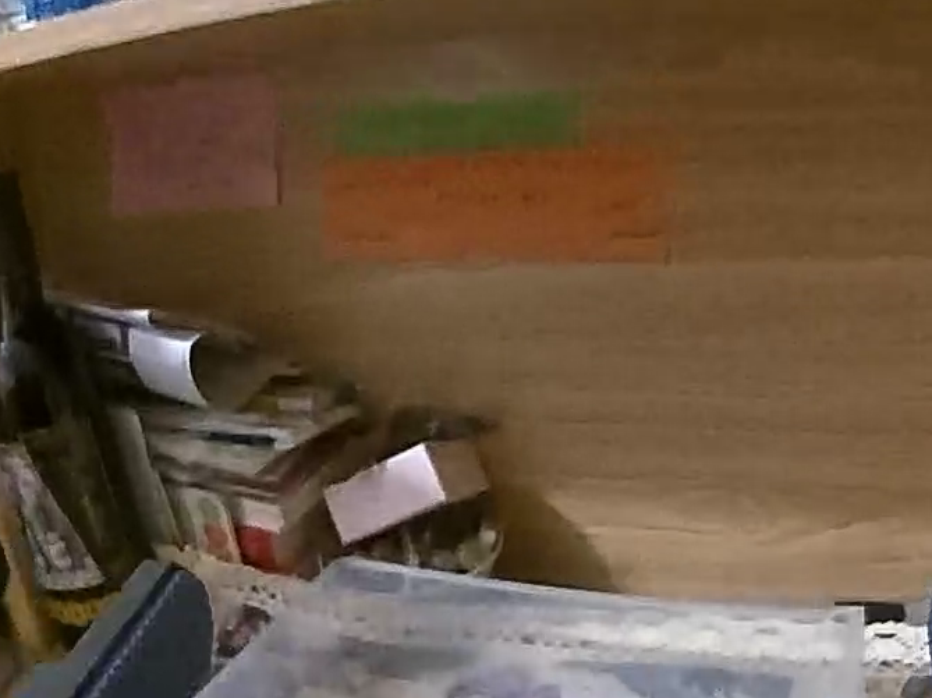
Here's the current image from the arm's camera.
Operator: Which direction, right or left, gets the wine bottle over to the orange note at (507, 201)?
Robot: right
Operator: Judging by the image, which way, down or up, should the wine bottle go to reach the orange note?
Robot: up
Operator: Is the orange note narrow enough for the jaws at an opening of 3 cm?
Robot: No.
